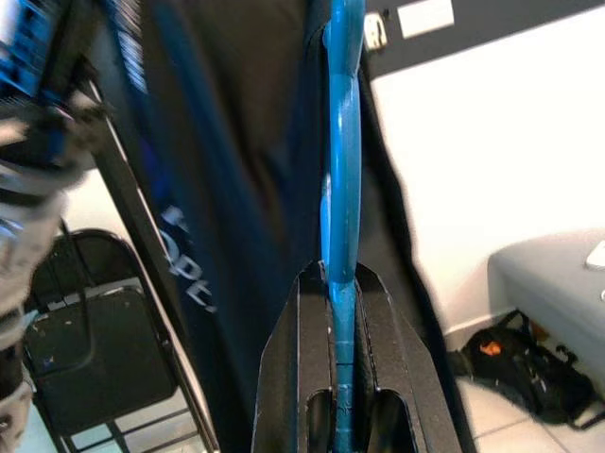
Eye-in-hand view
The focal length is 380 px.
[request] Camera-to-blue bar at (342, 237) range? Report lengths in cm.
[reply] 8.2
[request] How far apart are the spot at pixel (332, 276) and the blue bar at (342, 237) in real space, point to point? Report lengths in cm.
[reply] 0.9
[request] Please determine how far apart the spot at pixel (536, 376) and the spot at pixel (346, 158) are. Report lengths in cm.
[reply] 118.7
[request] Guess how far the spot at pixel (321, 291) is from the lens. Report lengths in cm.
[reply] 8.1
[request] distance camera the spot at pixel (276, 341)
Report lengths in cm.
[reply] 7.4
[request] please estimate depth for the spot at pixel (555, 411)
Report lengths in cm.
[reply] 95.3
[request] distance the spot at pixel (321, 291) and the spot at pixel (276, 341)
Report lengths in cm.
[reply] 1.4
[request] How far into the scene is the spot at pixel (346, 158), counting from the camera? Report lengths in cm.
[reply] 7.8
